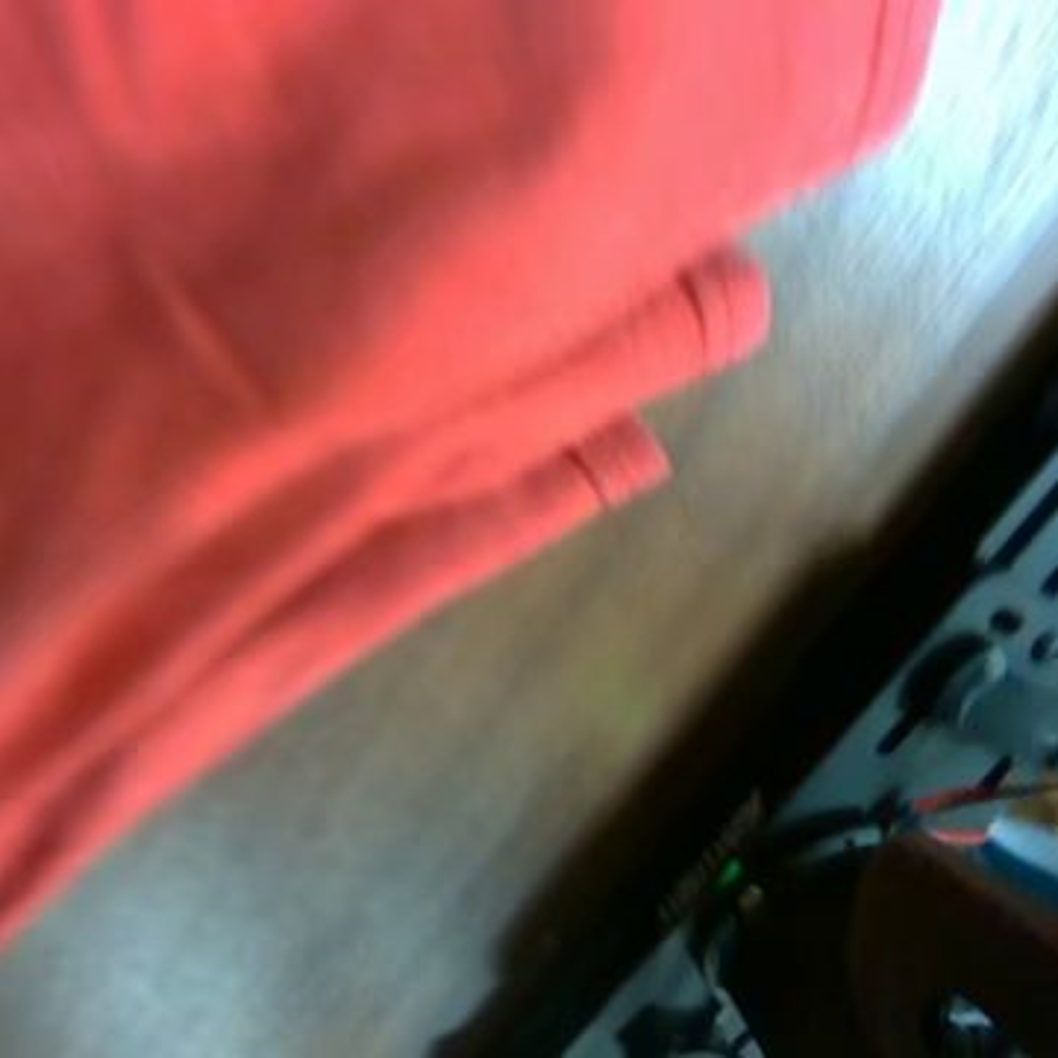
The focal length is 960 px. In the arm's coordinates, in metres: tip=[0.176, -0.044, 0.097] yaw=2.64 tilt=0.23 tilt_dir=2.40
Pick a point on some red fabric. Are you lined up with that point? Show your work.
Red fabric: pixel (77, 336)
Going straight down, the gripper lands at: (300, 478)
Error right in the image ≈ -0.037 m
Error up in the image ≈ 0.026 m
Image right, in the arm's axes = (cos(yaw), sin(yaw)) = (cos(2.64), sin(2.64)) = (-0.877, 0.481)
Image up, in the arm's axes = (-sin(yaw), cos(yaw)) = (-0.481, -0.877)
Move = error right × image right + error up × image up = -0.037 × (-0.877, 0.481) + 0.026 × (-0.481, -0.877) = (0.020, -0.041) m
New position = tip + move = (0.176, -0.044) + (0.020, -0.041) = (0.196, -0.085) m
Length of the move = √(0.020² + (-0.041)²) = 0.046 m
Lined up (within 0.02 m)? 0.046 ≥ 0.02, so no
